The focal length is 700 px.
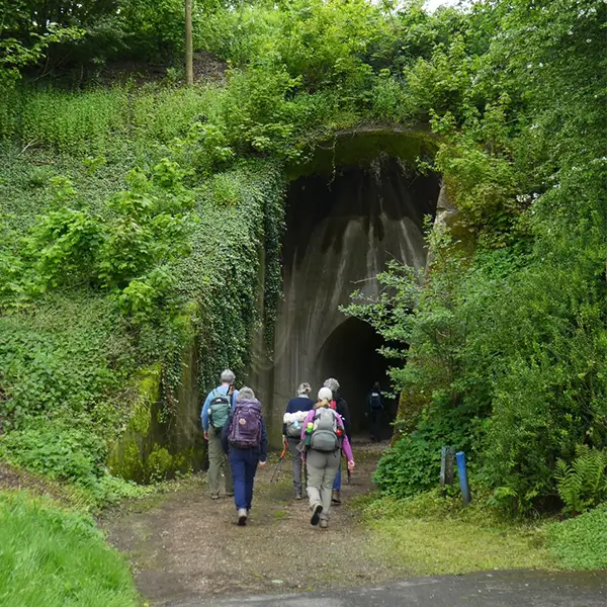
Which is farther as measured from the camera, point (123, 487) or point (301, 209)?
point (301, 209)

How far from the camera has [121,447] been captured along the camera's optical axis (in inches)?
343

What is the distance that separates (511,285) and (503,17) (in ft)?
12.1

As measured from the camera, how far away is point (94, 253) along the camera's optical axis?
10.6 meters

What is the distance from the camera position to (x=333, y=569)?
5.83 m

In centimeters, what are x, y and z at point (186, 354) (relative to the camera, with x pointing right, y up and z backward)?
(-178, -78, -1059)

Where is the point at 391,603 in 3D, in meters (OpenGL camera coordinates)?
(0.59, -2.04, -4.72)

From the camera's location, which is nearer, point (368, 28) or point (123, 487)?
point (123, 487)

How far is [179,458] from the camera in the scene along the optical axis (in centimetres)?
1035

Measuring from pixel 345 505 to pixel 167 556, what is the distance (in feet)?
11.5

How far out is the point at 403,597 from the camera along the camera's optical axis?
15.9 ft

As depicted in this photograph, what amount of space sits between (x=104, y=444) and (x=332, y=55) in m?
11.8

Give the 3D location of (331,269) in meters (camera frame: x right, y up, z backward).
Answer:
(0.72, 0.88, -17.97)

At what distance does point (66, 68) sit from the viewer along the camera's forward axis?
19188mm

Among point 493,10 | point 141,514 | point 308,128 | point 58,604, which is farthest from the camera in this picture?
point 308,128

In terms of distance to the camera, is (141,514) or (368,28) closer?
(141,514)

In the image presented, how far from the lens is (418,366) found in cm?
972

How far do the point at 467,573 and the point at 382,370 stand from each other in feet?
64.2

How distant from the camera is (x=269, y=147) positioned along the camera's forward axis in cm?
1547

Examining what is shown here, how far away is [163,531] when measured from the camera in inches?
279

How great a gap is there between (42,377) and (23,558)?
4.84 metres

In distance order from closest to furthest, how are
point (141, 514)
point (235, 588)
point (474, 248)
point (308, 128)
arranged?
point (235, 588), point (141, 514), point (474, 248), point (308, 128)

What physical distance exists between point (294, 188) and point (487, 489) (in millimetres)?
10701
